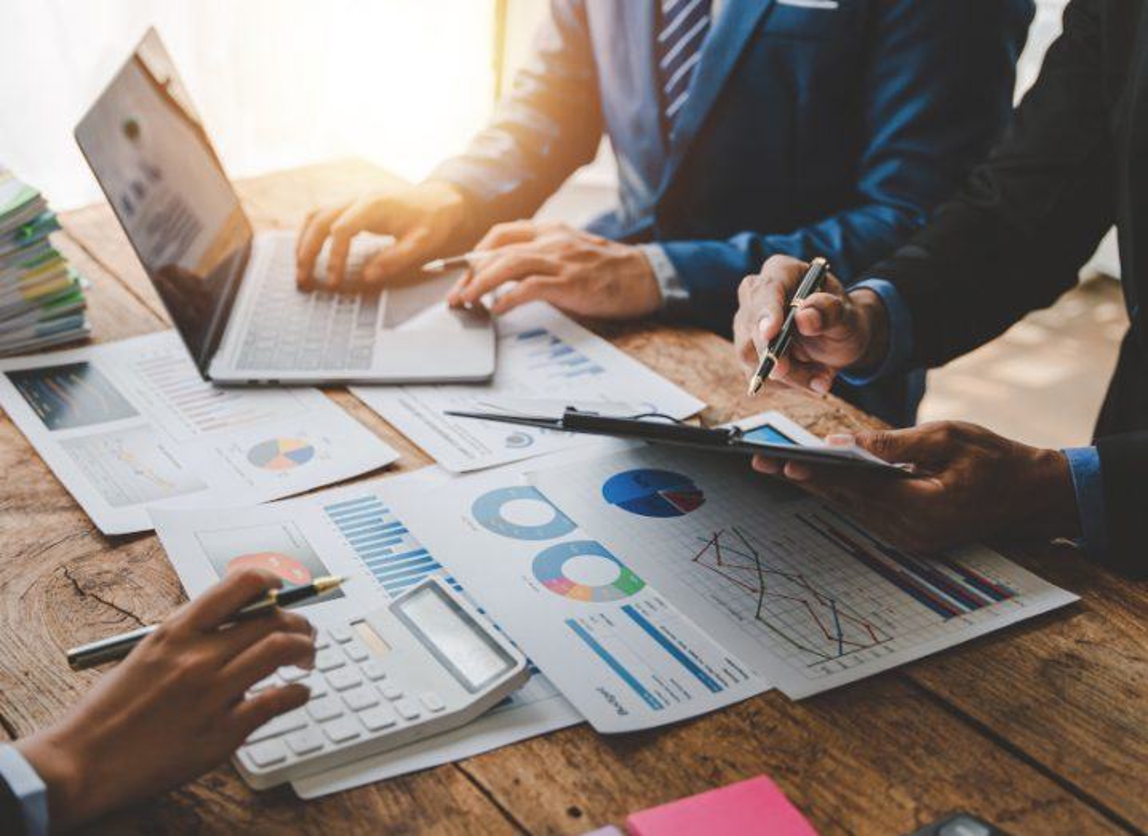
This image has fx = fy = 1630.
nearer the camera? the black clipboard or the pen @ (243, 614)
(a) the black clipboard (b) the pen
Answer: (b)
From where this photo was taken, how far away is the calculator @ (384, 684)?
(a) 80 centimetres (b) 52 centimetres
Answer: (a)
Of the spot at (707, 330) and the financial chart printout @ (784, 569), which has the smaller depth?
(a) the spot at (707, 330) (b) the financial chart printout @ (784, 569)
Answer: (b)
From the camera, how far is the spot at (27, 299)?
(a) 382 centimetres (b) 60 centimetres (c) 207 centimetres (d) 112 centimetres
Answer: (d)
Is the gap between the camera and the spot at (195, 550) smaller than 200 centimetres?
(a) Yes (b) No
Answer: (a)
